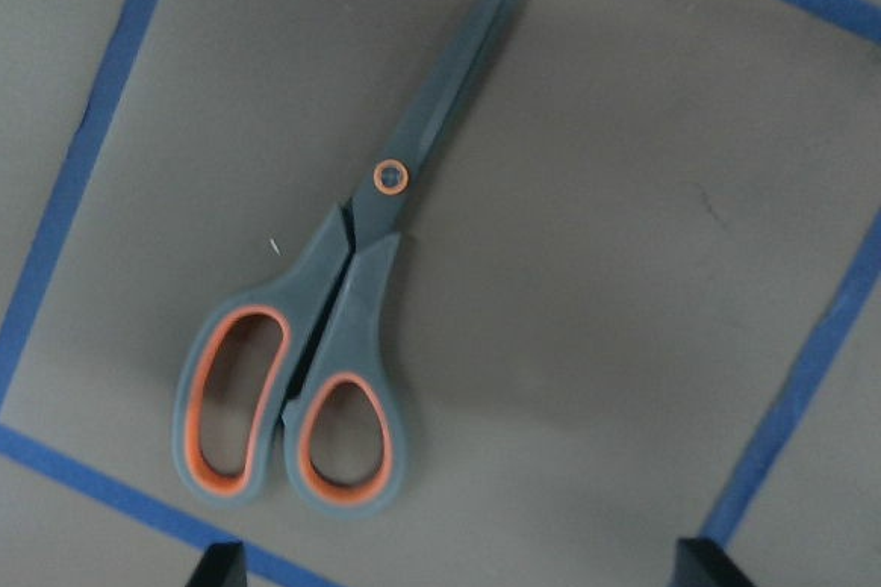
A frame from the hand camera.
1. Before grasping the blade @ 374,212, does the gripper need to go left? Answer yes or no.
Yes
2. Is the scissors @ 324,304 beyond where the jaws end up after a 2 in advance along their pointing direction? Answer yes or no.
Yes
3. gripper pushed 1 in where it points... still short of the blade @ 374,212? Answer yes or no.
Yes
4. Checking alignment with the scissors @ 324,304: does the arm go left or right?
Left
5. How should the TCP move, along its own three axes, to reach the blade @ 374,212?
0.8 in to the left, 3.2 in up and 2.6 in forward
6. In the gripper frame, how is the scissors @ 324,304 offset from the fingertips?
1.4 in to the left, 2.0 in up and 2.7 in forward
